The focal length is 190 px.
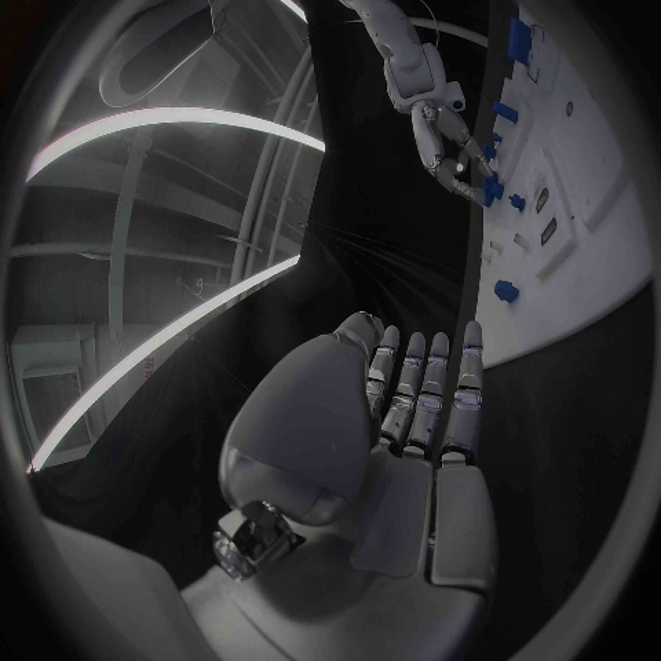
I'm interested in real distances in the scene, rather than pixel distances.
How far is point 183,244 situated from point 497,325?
2.694 metres

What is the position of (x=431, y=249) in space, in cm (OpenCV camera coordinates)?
(69.7, -46.0, 117.8)

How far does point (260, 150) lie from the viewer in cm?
242.7

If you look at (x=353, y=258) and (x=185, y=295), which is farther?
(x=185, y=295)

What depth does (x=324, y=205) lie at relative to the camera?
158.3 centimetres

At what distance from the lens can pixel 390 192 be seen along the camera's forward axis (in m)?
1.247

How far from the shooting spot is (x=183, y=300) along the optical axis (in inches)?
78.92

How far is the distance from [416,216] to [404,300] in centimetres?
54.9

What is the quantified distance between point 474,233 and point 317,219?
59.95 inches

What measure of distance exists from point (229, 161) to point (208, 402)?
2781 millimetres

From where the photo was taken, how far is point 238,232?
101.07 inches

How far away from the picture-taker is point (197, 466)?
1.611 ft

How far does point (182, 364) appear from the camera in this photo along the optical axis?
0.737 metres

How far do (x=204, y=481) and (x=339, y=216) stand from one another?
1.669 metres

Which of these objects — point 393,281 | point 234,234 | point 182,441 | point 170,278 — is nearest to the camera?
point 182,441

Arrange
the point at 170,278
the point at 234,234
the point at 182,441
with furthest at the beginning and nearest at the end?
1. the point at 234,234
2. the point at 170,278
3. the point at 182,441

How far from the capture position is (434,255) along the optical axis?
117.7 centimetres

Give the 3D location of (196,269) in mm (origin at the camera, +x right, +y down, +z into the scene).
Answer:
(-1820, -659, 2060)

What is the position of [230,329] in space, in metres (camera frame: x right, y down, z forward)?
(-0.565, -0.005, 0.947)

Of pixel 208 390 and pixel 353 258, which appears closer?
pixel 208 390

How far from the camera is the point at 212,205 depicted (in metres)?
1.967

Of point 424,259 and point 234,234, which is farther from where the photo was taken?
point 234,234

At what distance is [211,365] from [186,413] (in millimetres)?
221
